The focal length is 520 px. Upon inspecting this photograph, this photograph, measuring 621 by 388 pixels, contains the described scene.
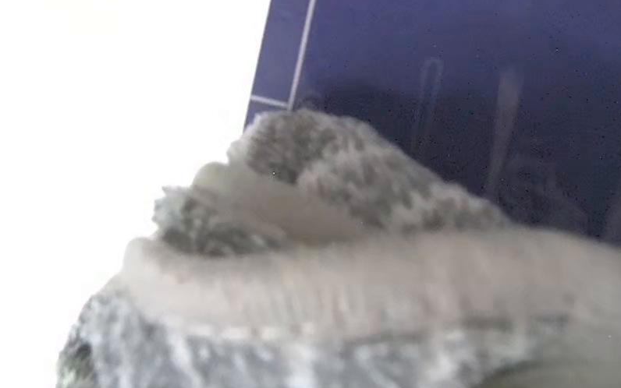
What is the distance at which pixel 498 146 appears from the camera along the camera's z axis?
9.1cm

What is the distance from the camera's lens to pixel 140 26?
11.9cm

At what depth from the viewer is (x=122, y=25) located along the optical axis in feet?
0.395

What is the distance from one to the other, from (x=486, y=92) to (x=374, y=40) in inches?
0.84

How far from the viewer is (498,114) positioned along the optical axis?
0.298ft

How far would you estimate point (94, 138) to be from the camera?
0.125 m

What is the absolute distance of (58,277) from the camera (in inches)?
5.20

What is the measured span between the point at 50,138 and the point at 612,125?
0.123m

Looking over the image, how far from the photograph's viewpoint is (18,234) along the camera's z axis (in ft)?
0.448

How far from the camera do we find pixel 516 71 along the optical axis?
0.089 metres

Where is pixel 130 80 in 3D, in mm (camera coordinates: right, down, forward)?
(-44, -26, 121)

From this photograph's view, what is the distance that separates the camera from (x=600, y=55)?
0.278 ft

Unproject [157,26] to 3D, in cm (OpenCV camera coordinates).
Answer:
(-3.7, -3.7, 11.7)

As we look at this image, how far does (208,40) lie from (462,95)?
55mm

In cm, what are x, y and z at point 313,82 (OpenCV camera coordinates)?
(0.0, -2.1, 10.4)
